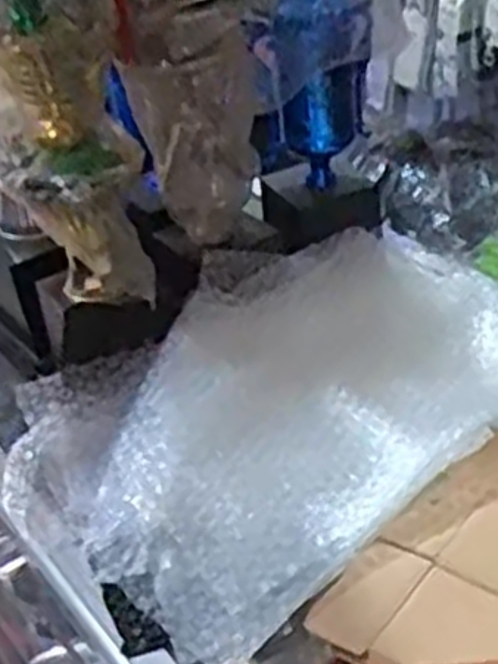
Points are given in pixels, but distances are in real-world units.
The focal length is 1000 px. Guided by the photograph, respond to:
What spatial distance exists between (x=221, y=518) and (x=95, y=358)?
0.170 metres

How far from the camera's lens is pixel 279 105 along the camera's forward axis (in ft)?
2.643

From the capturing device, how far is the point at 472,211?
8.957 ft

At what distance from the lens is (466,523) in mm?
602

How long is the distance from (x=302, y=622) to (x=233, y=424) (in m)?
0.173

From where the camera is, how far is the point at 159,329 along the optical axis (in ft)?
2.454

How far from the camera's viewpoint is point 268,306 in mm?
785

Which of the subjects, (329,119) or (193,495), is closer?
(193,495)

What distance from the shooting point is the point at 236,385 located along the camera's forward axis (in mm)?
725

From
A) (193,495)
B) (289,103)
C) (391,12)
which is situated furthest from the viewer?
(391,12)

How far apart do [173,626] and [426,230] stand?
91.69 inches

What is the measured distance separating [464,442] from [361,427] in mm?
93

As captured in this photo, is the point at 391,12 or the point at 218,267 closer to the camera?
the point at 218,267

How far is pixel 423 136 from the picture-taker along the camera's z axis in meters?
2.750

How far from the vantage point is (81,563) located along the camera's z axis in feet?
2.170

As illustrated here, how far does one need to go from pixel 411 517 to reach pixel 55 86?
1.168ft

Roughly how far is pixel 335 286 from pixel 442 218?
204.9 centimetres

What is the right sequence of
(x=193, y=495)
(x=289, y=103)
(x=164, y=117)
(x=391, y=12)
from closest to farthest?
(x=193, y=495), (x=164, y=117), (x=289, y=103), (x=391, y=12)

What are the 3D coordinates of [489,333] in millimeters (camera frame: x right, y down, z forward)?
(184, 1, 758)

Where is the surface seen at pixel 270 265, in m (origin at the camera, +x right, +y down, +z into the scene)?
(0.018, -0.052, 0.802)

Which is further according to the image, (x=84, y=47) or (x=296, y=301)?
(x=296, y=301)

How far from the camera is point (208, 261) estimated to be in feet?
2.539

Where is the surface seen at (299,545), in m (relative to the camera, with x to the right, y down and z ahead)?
(0.031, 0.132, 0.609)
